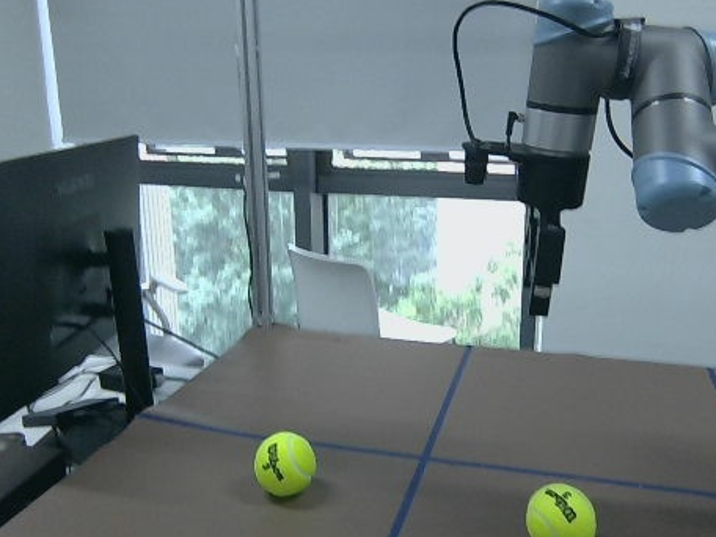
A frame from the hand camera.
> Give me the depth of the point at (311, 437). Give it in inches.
37.7 in
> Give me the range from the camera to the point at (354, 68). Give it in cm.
243.2 cm
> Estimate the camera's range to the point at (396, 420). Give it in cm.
99.7 cm
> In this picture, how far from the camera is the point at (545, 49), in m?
0.700 m
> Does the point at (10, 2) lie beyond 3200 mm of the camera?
No
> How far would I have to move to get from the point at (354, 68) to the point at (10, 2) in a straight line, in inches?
43.8 in
